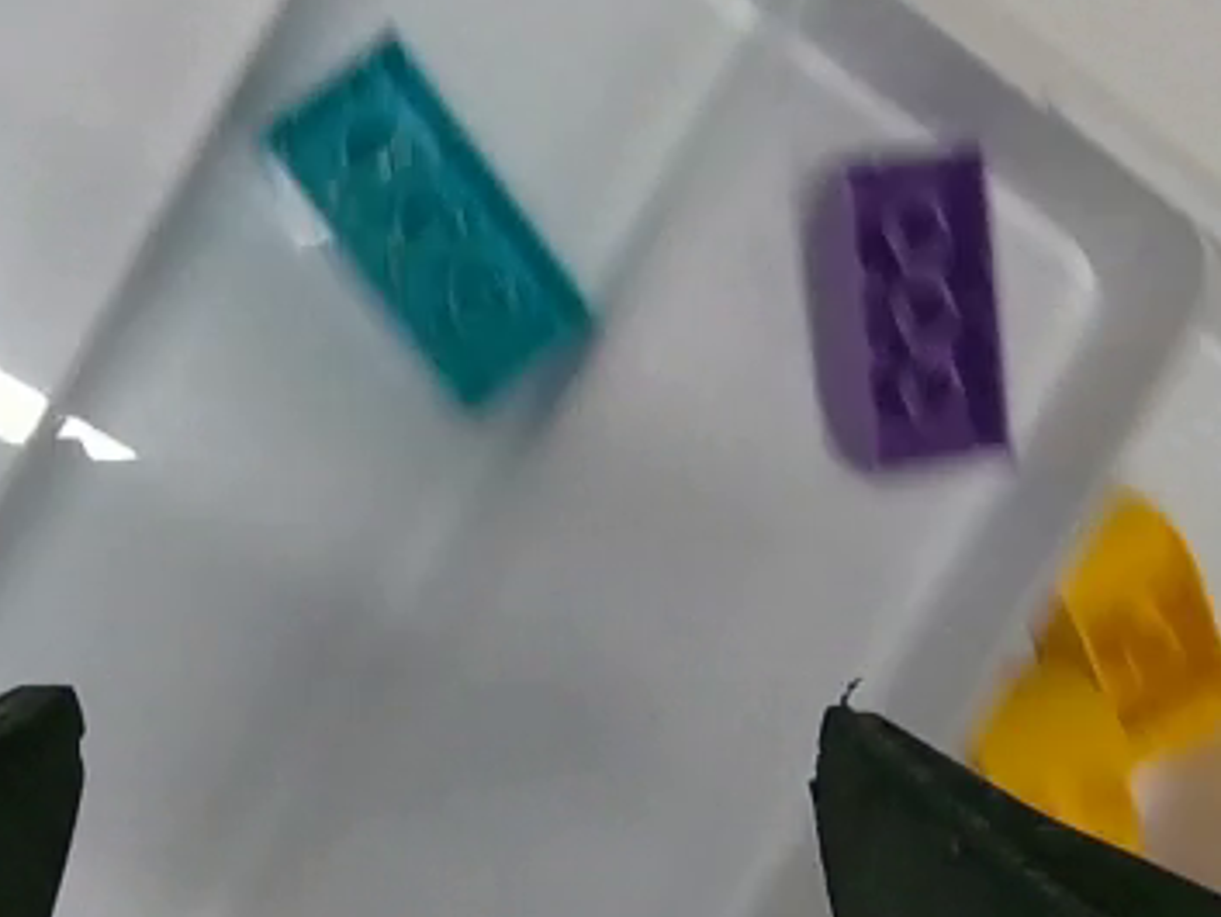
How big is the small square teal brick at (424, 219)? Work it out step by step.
Actual size ~ 6.4 cm
Edge pixels: (326, 84), (529, 364)
Size in the image = sqrt((529 - 326)**2 + (364 - 84)**2) = 346 px
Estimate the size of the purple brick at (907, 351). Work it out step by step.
Actual size ~ 6.1 cm
Edge pixels: (890, 161), (918, 460)
Size in the image = sqrt((918 - 890)**2 + (460 - 161)**2) = 300 px
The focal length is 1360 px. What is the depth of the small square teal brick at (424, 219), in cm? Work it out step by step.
Depth = focal length * actual size / size in the image = 1360 * 6.4 / 346 = 25.2 cm
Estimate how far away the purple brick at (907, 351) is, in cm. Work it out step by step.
Depth = focal length * actual size / size in the image = 1360 * 6.1 / 300 = 27.7 cm
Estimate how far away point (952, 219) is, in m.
0.277
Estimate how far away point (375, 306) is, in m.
0.275
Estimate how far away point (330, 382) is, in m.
0.276
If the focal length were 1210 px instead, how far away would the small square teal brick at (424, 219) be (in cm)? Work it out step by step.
Depth = focal length * actual size / size in the image = 1210 * 6.4 / 346 = 22.4 cm
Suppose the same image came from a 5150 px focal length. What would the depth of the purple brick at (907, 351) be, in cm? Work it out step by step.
Depth = focal length * actual size / size in the image = 5150 * 6.1 / 300 = 104.7 cm
